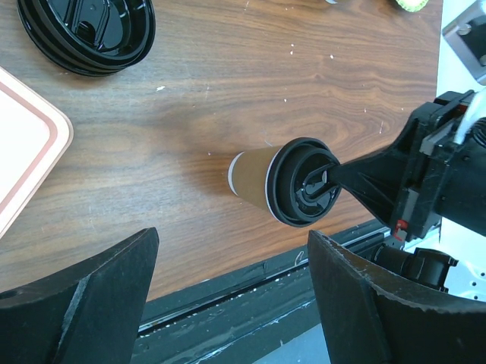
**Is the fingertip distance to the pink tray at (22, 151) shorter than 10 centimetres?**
no

